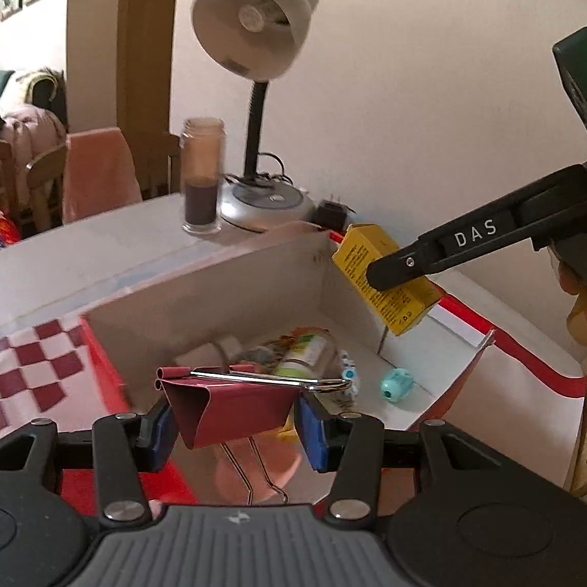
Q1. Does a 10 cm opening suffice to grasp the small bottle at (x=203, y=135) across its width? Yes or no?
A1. Yes.

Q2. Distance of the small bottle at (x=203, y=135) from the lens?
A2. 49.6 cm.

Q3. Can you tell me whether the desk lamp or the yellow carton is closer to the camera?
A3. The yellow carton.

